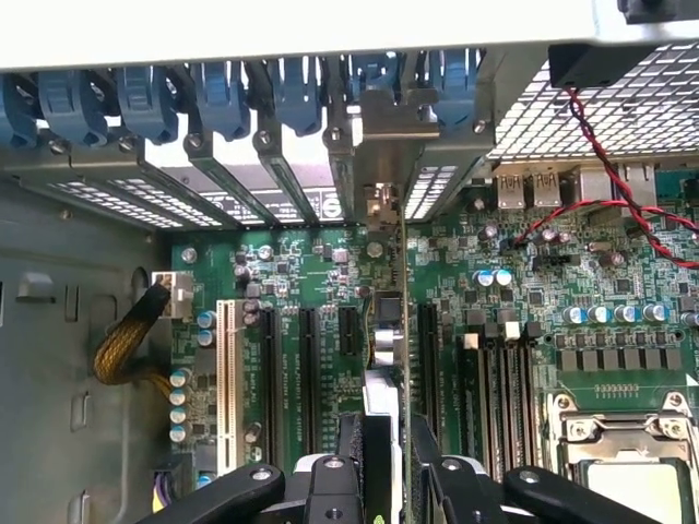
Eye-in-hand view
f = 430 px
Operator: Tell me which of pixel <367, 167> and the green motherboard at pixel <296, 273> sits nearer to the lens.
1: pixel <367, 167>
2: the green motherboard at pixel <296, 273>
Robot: 1
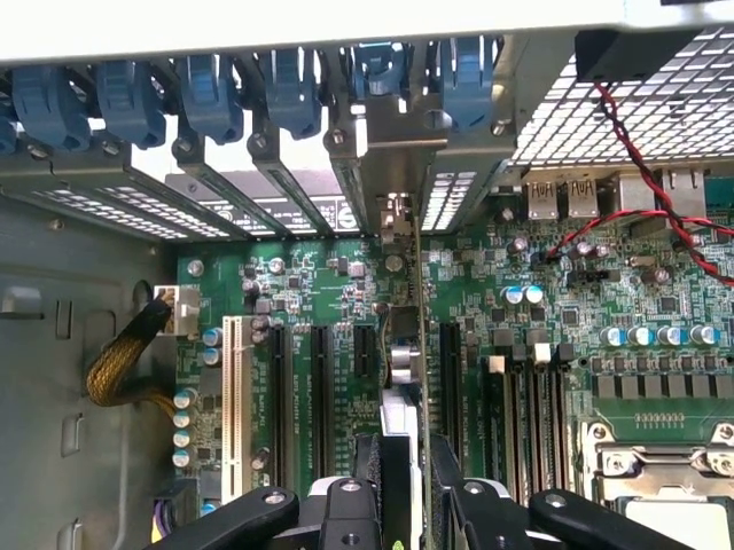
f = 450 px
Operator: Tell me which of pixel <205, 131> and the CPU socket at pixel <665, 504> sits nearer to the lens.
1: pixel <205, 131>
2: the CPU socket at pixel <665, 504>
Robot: 1
